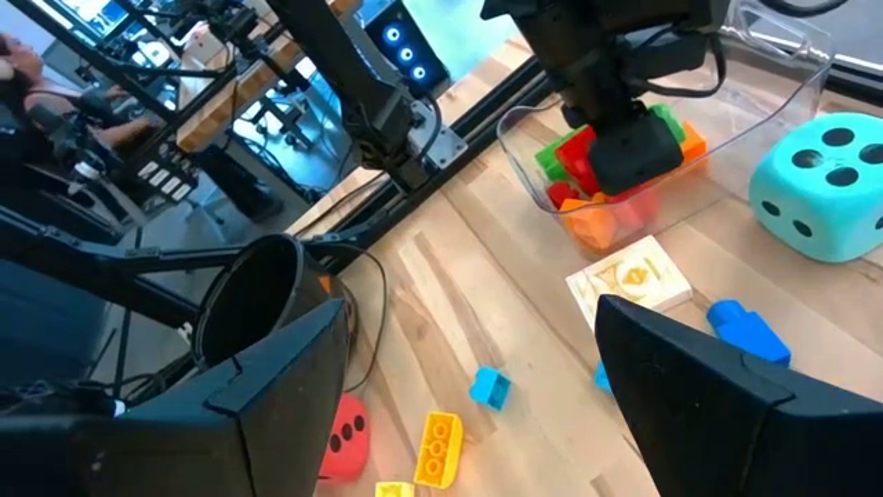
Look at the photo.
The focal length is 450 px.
Input: Assuming the lens faces south, is the yellow block at (443, 430) east or west of the light blue block at (817, 180)?
Output: east
Input: If the light blue block at (817, 180) is pushed straight away from the yellow block at (443, 430), which way does the light blue block at (817, 180) slide in the image, right or left?
Output: right
Input: If a fog effect that thickens with distance were added to this image, which of the green block at (553, 167) or the light blue block at (817, 180) would look more washed out?
Output: the green block
Input: In 'the light blue block at (817, 180) is ___ the camera than the green block at (553, 167)', which phrase, farther from or closer to, would make the sentence right?
Output: closer to
